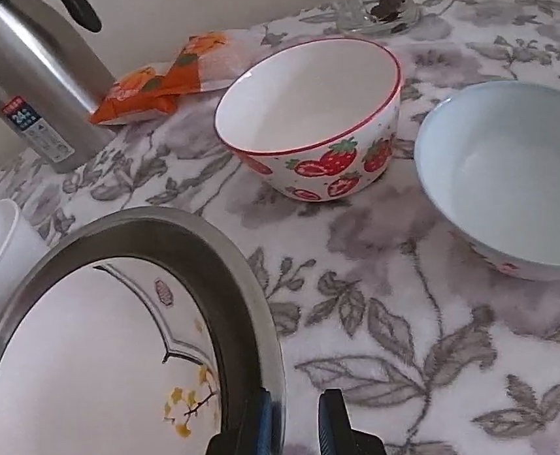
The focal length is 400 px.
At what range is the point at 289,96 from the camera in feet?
0.911

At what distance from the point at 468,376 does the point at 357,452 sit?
0.339 feet

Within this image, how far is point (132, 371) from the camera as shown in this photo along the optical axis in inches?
7.24

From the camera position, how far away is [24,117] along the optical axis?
0.350m

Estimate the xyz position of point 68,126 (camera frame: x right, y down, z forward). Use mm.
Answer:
(-223, -115, 378)

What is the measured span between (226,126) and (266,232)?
70mm

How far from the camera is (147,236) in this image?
20.0cm

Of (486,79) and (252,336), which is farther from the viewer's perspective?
(486,79)

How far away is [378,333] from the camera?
184mm

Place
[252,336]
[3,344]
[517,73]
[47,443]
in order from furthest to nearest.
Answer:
[517,73], [3,344], [47,443], [252,336]

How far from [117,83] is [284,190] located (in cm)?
27.3

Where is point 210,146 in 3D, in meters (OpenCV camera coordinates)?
(-0.057, -0.068, 0.326)

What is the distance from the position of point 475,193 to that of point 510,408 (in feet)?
0.356

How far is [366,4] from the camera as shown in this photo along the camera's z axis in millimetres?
316

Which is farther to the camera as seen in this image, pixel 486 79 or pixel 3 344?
pixel 486 79

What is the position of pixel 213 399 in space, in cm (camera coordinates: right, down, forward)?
(-2.8, 7.1, 15.4)

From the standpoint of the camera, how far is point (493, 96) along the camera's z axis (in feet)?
0.614

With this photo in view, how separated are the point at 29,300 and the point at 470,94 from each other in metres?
0.286

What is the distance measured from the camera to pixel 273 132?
0.287 meters

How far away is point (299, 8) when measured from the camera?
1.522ft

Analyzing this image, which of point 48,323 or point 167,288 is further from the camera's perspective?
point 48,323

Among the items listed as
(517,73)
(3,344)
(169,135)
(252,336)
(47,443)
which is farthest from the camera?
(169,135)

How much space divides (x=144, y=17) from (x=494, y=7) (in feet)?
1.342
